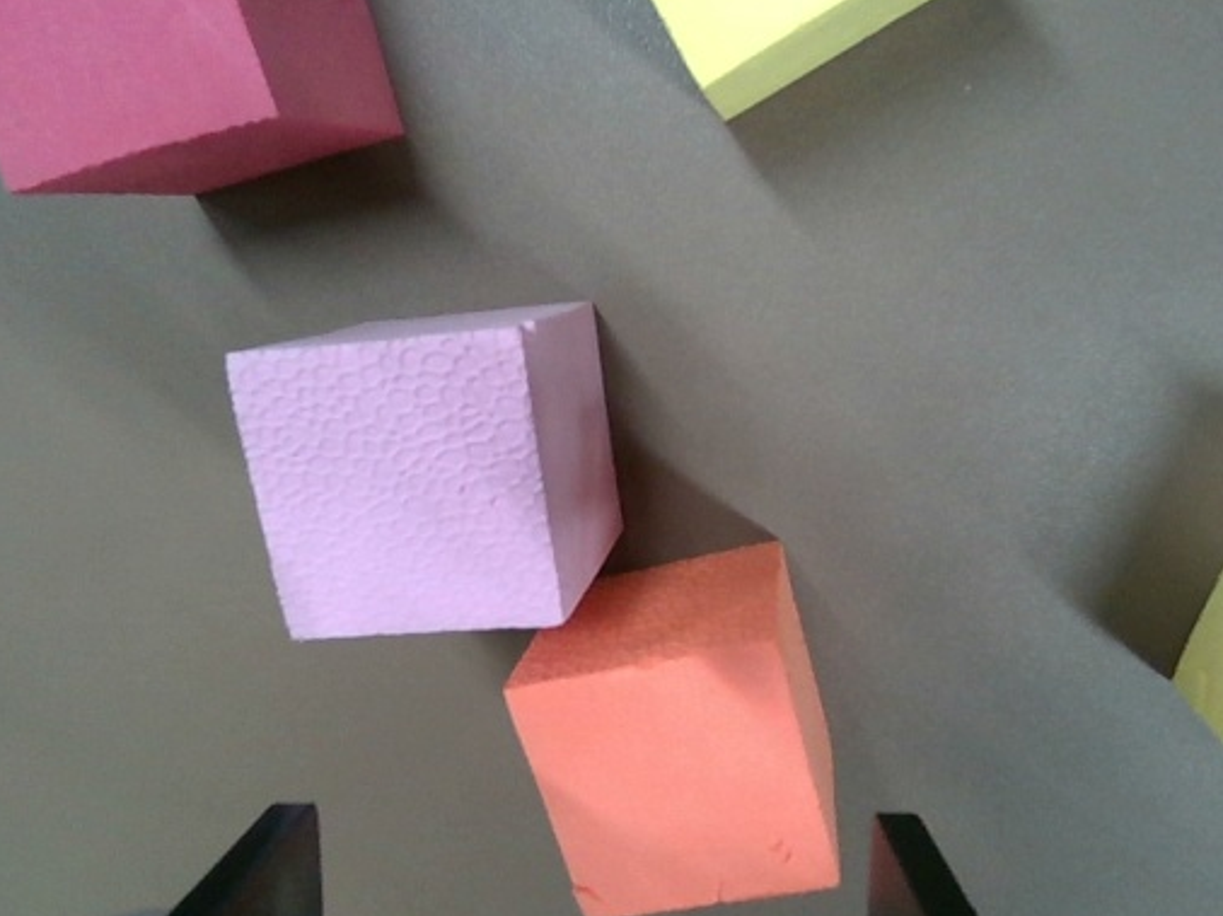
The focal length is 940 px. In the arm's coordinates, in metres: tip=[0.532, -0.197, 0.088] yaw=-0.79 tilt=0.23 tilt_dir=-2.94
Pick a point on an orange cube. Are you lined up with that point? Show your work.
Orange cube: at (682, 731)
Spot straight below the gripper: (626, 756)
Offset right in the picture ≈ 0.012 m
Offset up in the picture ≈ 0.006 m
Picture right, in the arm's axes = (cos(yaw), sin(yaw)) = (cos(-0.79), sin(-0.79)) = (0.704, -0.710)
Picture up, in the arm's axes = (-sin(yaw), cos(yaw)) = (0.710, 0.704)
Move = offset right × picture right + offset up × picture up = 0.012 × (0.704, -0.710) + 0.006 × (0.710, 0.704) = (0.013, -0.004) m
Goal = tip + move = (0.532, -0.197) + (0.013, -0.004) = (0.545, -0.201) m
Distance to move = √(0.013² + (-0.004)²) = 0.014 m
Lined up (within 0.02 m)? 0.014 < 0.02, so yes
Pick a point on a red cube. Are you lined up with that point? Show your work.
Red cube: at (141, 39)
Spot straight below the gripper: (626, 756)
Offset right in the picture ≈ -0.084 m
Offset up in the picture ≈ 0.141 m
Picture right, in the arm's axes = (cos(yaw), sin(yaw)) = (cos(-0.79), sin(-0.79)) = (0.704, -0.710)
Picture up, in the arm's axes = (-sin(yaw), cos(yaw)) = (0.710, 0.704)
Move = offset right × picture right + offset up × picture up = -0.084 × (0.704, -0.710) + 0.141 × (0.710, 0.704) = (0.041, 0.159) m
Goal = tip + move = (0.532, -0.197) + (0.041, 0.159) = (0.573, -0.038) m
Distance to move = √(0.041² + 0.159²) = 0.164 m
Lined up (within 0.02 m)? 0.164 ≥ 0.02, so no
